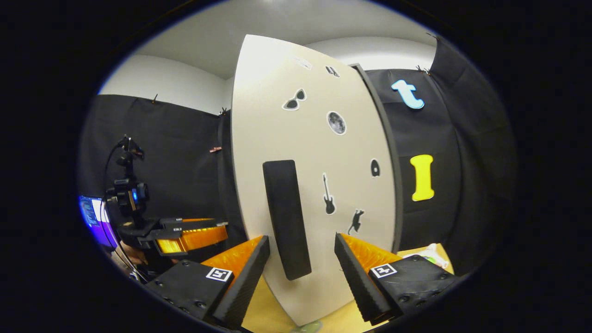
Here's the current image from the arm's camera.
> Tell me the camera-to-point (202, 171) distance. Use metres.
1.098 m.
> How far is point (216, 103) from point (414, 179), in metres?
2.039 m.
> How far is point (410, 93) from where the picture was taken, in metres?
0.680 m.
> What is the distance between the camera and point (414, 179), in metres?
0.732 m.
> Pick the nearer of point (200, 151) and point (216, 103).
Point (200, 151).
